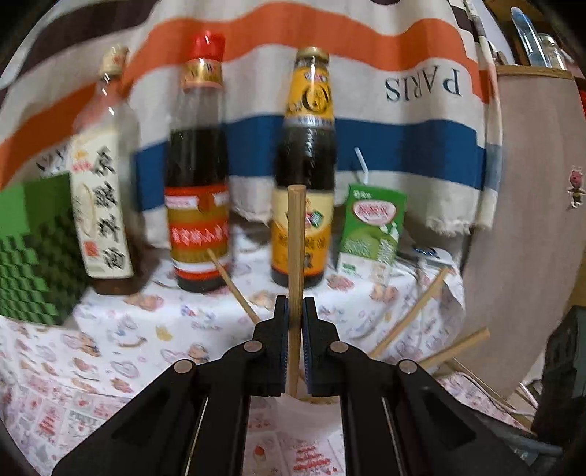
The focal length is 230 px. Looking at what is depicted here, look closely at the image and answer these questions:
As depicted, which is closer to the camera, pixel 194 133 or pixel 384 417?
pixel 384 417

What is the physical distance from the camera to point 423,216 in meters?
0.216

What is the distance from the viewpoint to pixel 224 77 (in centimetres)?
19.1

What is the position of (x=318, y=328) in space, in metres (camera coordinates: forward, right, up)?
(0.094, 0.012, -0.037)

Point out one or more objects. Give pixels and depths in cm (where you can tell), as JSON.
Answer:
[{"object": "green checkered box", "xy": [33, 249]}, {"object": "striped cloth", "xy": [403, 121], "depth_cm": 22.7}, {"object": "green drink carton", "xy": [370, 231], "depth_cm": 23.4}, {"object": "wooden chopstick", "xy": [296, 256], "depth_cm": 9.4}]

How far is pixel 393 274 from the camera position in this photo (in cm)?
26.3

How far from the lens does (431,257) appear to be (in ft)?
0.928

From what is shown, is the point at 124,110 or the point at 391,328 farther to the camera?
the point at 391,328

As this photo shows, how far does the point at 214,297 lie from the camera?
0.198 meters

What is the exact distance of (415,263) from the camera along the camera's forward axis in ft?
0.925

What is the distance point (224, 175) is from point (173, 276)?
124 mm

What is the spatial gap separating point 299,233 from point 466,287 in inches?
13.64

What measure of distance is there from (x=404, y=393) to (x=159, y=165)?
237 mm

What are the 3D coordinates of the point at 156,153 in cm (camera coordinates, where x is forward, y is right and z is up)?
(17.2, -12.7, 8.6)

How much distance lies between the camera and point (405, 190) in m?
0.251

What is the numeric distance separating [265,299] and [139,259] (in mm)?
139

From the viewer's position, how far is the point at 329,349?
0.257 ft
